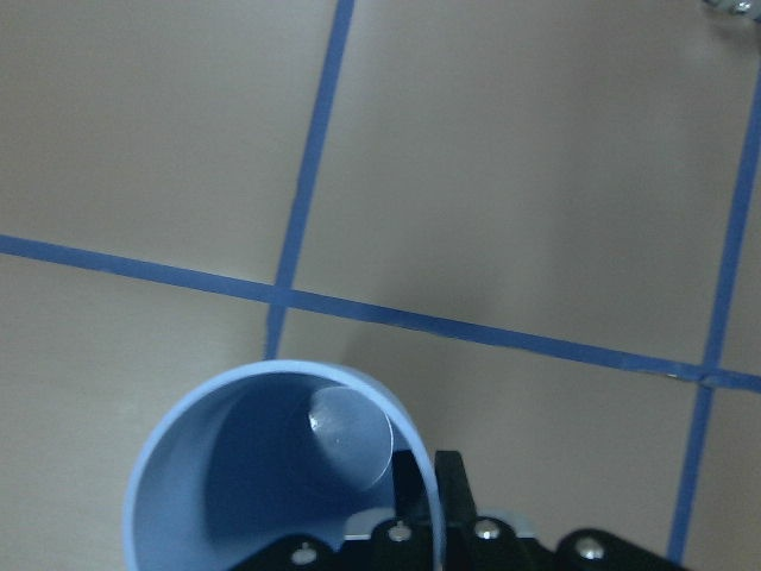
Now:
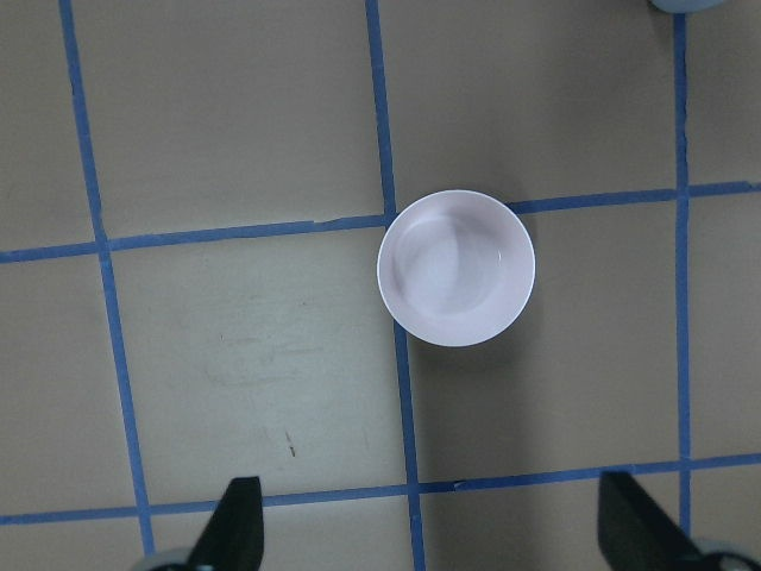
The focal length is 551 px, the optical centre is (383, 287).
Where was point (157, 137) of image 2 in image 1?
out of view
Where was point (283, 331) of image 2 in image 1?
out of view
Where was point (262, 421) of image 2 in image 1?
out of view
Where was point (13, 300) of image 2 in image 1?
out of view
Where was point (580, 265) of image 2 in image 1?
out of view
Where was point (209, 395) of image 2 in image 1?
out of view
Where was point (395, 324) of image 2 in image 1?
out of view
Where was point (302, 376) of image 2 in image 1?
out of view
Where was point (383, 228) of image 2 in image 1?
out of view
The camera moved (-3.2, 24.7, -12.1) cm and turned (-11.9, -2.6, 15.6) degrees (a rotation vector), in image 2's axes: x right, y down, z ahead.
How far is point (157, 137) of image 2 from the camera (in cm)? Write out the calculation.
Same point in image 1: out of view, so can't triangulate
Depth ≈ 44.7 cm
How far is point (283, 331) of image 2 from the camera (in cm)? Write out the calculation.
Same point in image 1: out of view, so can't triangulate
Depth ≈ 46.9 cm
